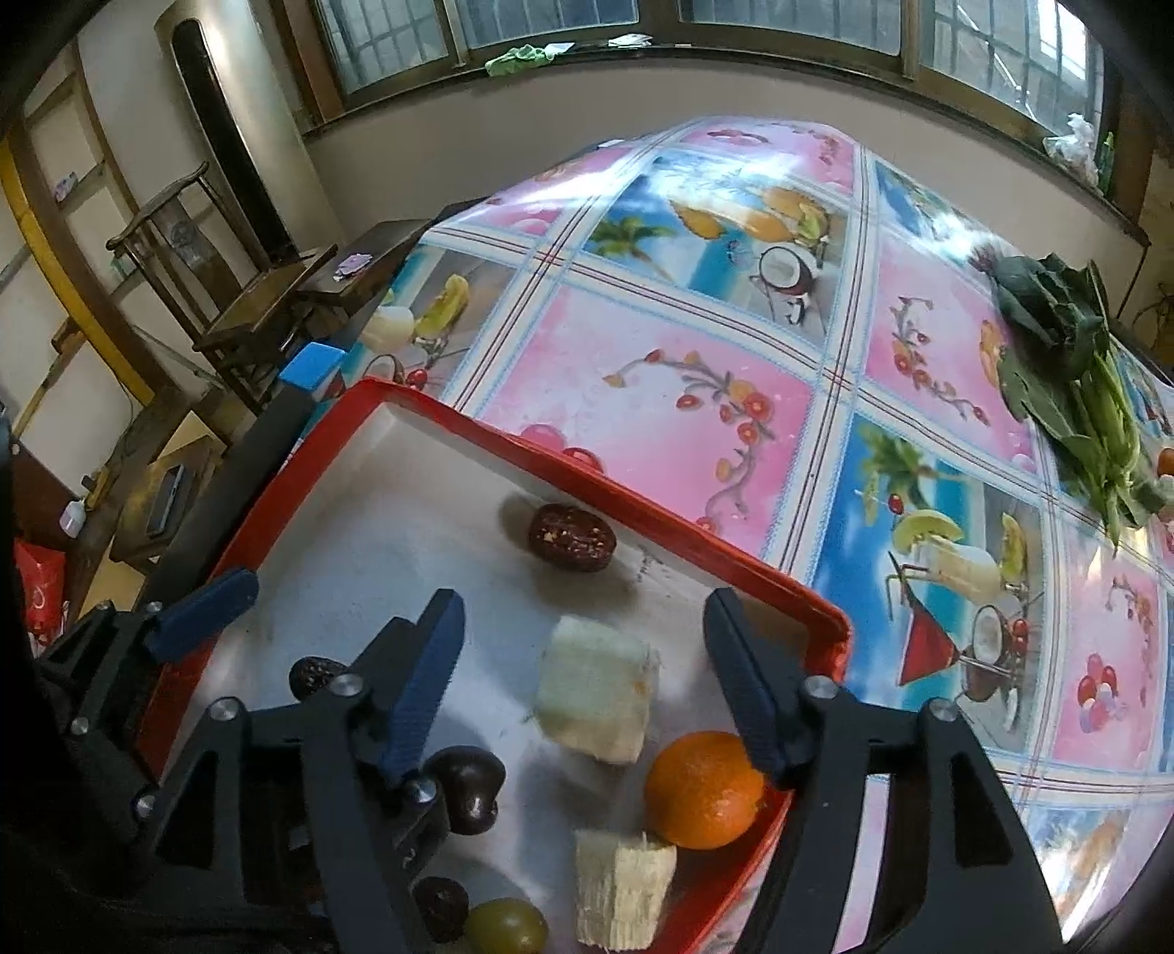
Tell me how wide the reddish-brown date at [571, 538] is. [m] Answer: 0.027 m
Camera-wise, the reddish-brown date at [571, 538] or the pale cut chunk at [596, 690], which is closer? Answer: the pale cut chunk
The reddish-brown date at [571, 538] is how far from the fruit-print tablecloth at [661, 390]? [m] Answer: 0.071 m
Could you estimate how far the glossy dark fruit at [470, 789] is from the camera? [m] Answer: 0.095 m
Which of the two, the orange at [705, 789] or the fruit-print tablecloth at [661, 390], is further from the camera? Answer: the fruit-print tablecloth
